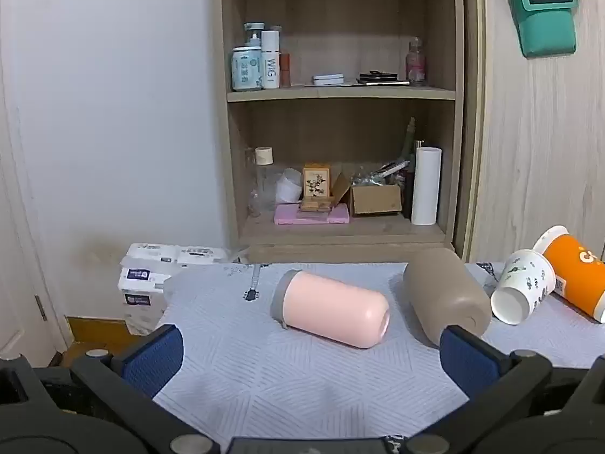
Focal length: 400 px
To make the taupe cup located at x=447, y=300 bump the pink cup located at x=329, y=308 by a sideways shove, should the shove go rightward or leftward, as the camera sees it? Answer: leftward
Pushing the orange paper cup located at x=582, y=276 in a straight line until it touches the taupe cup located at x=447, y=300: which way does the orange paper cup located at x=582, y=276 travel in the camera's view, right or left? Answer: left
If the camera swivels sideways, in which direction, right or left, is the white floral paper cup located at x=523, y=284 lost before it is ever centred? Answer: left
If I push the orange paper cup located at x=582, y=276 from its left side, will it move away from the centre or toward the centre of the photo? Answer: away from the centre
